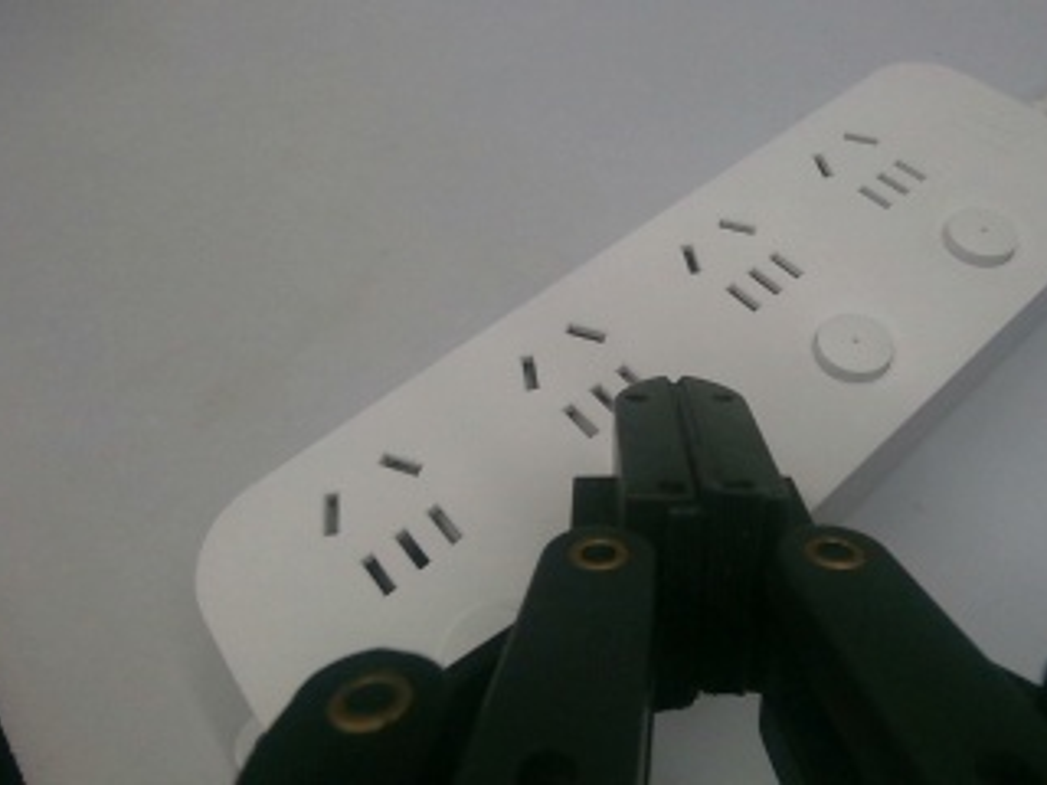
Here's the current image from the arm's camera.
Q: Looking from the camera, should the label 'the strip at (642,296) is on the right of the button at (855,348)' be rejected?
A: yes
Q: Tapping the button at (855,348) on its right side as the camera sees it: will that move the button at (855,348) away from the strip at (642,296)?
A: no
